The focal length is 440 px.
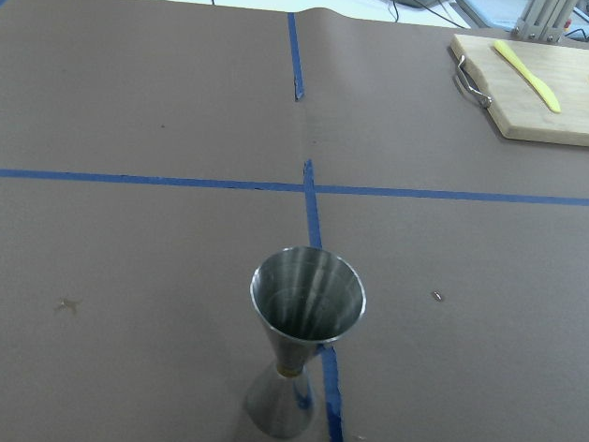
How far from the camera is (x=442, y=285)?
1.122ft

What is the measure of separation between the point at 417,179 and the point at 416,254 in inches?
3.93

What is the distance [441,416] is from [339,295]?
0.445 ft

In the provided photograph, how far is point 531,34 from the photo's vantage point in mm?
687

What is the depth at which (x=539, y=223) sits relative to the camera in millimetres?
406

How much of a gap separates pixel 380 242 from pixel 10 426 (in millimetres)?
280

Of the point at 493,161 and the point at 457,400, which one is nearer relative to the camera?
the point at 457,400

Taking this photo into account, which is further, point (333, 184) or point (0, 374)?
point (333, 184)

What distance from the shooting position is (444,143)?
0.48m

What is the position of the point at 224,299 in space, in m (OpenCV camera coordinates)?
(-0.050, 0.056, 0.311)

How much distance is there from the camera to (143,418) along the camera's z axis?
25.0 centimetres

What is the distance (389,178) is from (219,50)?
0.984ft

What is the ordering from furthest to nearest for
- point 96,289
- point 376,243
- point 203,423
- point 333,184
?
point 333,184 → point 376,243 → point 96,289 → point 203,423

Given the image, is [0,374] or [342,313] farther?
[0,374]

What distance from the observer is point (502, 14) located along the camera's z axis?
998mm

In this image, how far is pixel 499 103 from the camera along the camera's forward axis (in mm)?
516

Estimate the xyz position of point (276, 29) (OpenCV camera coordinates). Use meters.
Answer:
(-0.026, -0.277, 0.631)

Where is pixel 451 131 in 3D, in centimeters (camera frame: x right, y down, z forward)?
(17.9, -10.2, 49.7)

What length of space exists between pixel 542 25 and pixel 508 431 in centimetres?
65.0

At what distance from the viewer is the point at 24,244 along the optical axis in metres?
0.32

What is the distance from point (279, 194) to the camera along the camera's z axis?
0.39 m

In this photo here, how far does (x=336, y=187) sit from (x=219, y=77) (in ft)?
0.73

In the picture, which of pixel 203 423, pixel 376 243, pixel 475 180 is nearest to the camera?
pixel 203 423
